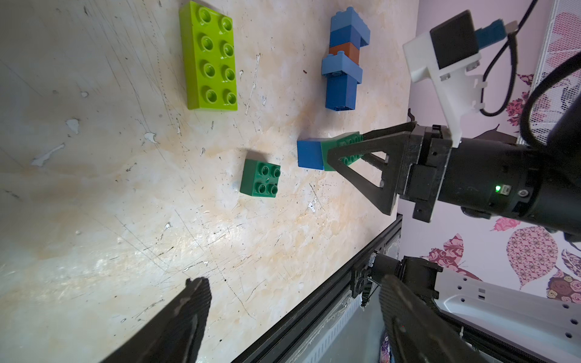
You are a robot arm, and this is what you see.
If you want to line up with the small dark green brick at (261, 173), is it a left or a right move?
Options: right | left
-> left
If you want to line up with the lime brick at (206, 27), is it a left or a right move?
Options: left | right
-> left
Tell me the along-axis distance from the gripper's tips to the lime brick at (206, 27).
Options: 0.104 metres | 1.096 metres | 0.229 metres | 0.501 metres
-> 0.104 metres
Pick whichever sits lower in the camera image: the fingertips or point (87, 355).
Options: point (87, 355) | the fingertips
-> point (87, 355)
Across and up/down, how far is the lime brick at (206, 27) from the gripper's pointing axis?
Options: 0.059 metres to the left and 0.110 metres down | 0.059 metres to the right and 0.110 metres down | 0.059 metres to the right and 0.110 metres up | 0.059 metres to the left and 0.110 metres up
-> 0.059 metres to the left and 0.110 metres up
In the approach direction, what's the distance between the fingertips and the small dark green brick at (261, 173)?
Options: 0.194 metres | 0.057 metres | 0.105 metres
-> 0.105 metres
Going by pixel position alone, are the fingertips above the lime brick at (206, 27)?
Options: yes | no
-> no
